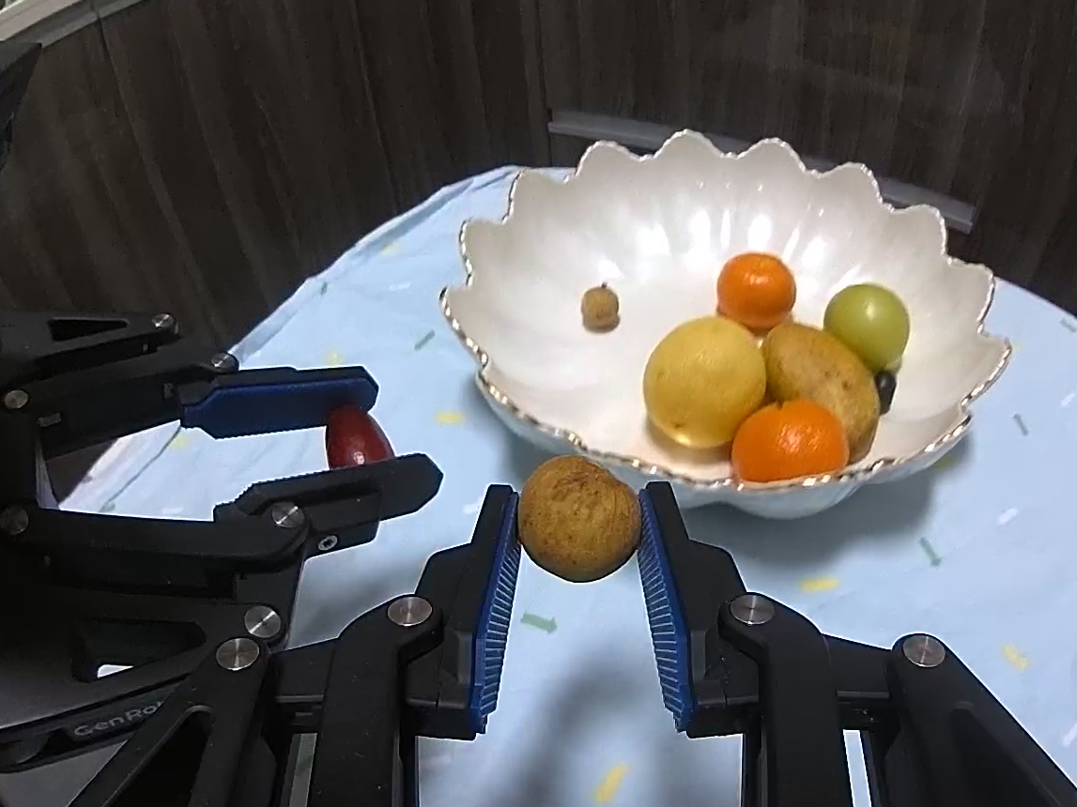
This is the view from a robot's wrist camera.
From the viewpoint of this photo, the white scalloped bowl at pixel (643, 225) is 37.7 cm away.
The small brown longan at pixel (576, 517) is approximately 2.5 cm in width.
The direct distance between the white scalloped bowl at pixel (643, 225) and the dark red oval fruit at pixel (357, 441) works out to 27.3 cm.
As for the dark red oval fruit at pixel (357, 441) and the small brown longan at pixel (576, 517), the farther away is the dark red oval fruit.
